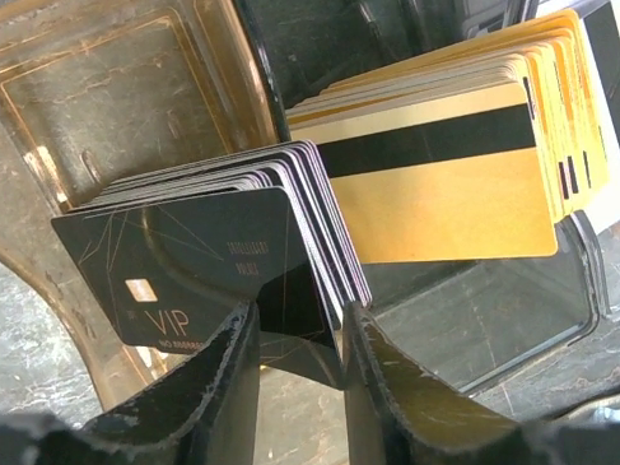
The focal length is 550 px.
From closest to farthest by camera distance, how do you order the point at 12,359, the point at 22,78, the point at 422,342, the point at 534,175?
the point at 534,175 < the point at 22,78 < the point at 12,359 < the point at 422,342

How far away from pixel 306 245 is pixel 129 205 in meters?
0.060

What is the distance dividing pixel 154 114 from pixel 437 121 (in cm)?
9.7

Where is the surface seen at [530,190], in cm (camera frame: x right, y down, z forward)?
(6.4, -1.2, 15.9)

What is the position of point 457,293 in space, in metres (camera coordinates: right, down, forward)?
(0.067, 0.028, 0.251)

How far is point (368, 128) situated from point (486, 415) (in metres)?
0.113

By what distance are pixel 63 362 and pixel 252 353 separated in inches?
5.10

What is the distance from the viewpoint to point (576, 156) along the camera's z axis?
0.165 m

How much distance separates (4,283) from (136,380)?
0.204 feet

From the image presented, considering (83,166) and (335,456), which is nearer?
(83,166)

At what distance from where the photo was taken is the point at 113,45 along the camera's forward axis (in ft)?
0.600

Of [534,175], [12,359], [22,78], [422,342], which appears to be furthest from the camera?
[422,342]

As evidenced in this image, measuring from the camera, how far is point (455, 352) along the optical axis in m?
0.260

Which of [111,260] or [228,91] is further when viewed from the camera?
[228,91]

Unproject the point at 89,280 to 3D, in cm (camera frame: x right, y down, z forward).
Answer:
(-7.3, 1.6, 18.1)

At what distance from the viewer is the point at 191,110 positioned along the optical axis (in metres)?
0.196

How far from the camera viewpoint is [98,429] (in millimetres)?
68

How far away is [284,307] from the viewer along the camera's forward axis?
0.461 feet

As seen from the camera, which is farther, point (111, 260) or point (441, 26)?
point (441, 26)

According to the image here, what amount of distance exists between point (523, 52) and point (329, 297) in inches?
3.51

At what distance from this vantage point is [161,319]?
6.66 inches

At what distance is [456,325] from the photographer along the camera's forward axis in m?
0.256

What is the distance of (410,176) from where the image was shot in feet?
0.569
